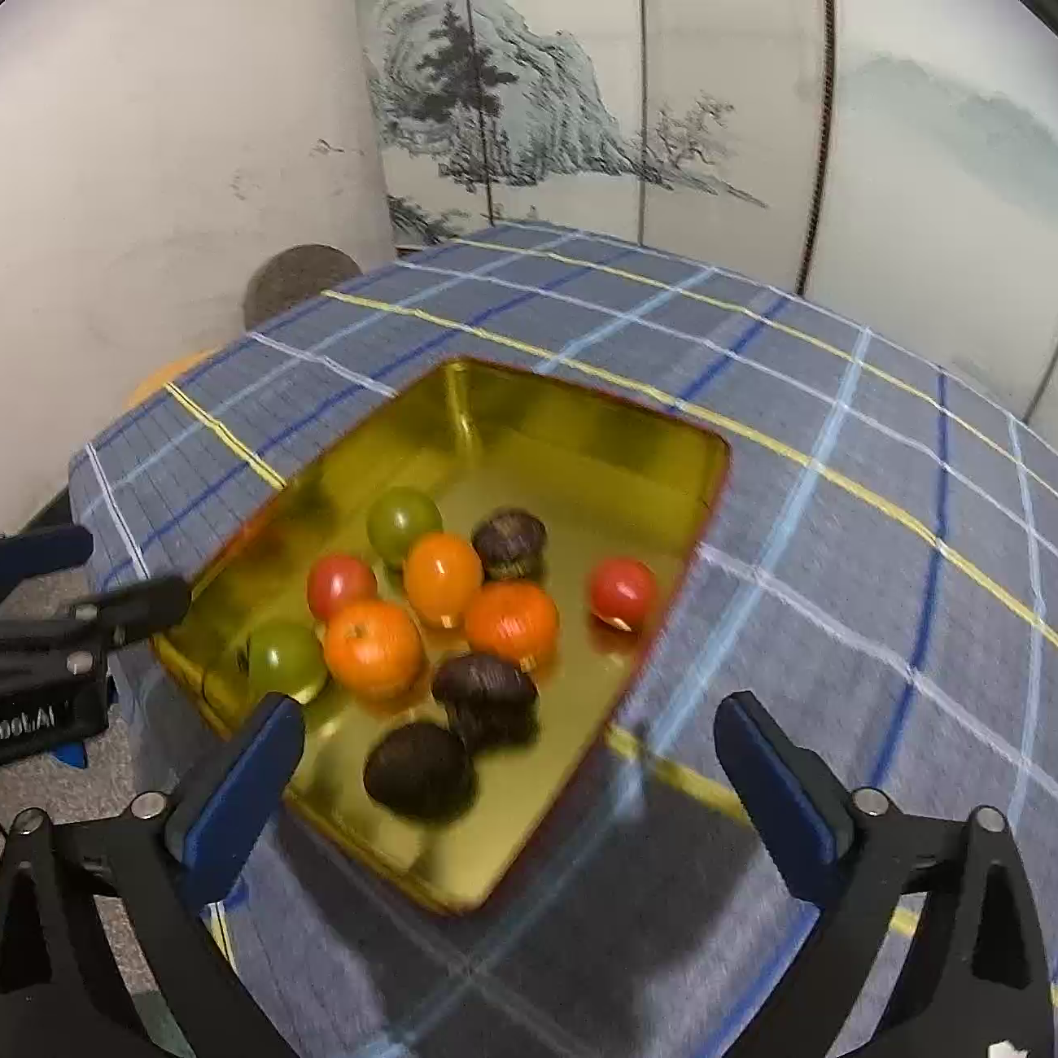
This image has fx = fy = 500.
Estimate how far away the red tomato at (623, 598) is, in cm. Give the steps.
Actual size: about 3.2 cm
Edge pixels: (623, 557), (623, 632)
Size in pixels = 632 - 557 = 75 px
Depth = focal length * actual size / size in pixels = 500 * 3.2 / 75 = 21.3 cm
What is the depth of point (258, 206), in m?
1.180
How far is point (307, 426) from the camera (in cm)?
33.5
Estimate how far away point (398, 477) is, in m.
0.287
